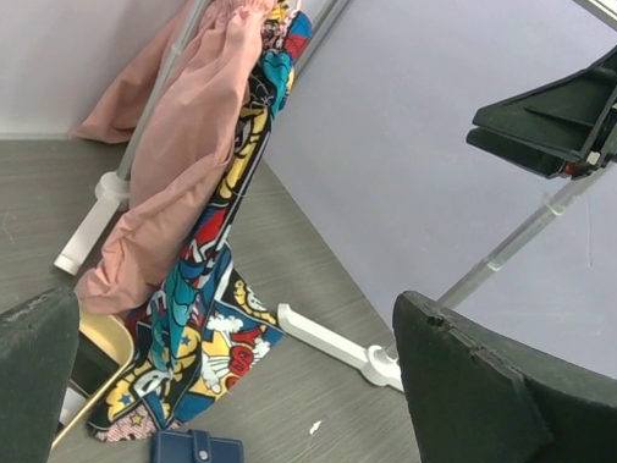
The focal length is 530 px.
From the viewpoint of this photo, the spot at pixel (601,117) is thirty-eight centimetres away.
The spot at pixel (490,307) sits eighty-eight centimetres from the camera.
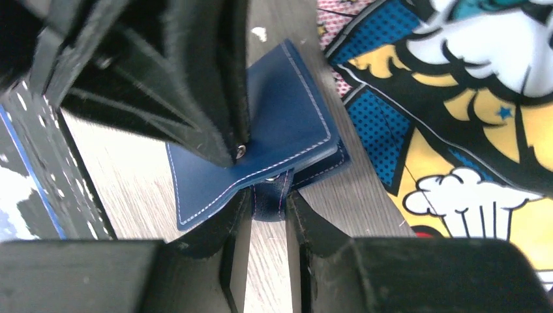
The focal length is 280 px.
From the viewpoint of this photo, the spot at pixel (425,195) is sixteen centimetres away.
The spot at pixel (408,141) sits fifteen centimetres from the camera.
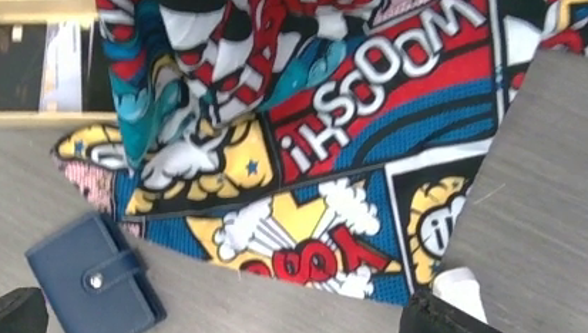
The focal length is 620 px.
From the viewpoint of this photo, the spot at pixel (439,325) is twelve centimetres away.
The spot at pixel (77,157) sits forty-eight centimetres from the camera.
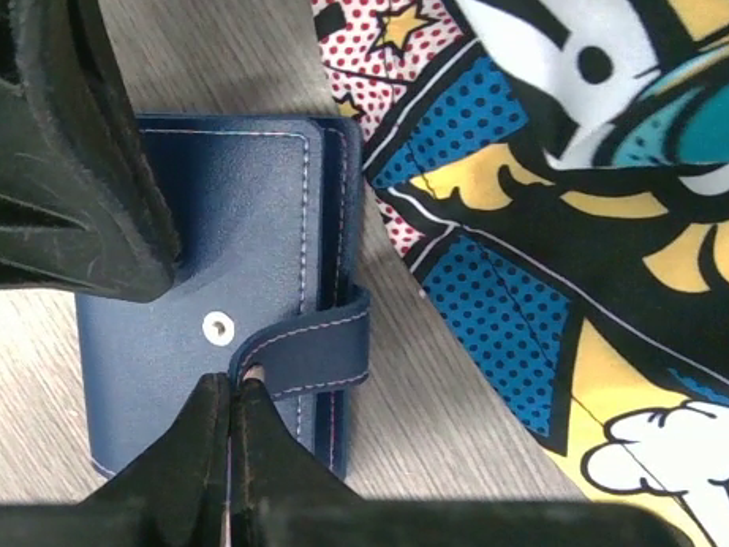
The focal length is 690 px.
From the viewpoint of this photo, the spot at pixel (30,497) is twenty-two centimetres away.
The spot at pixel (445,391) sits nineteen centimetres from the camera.
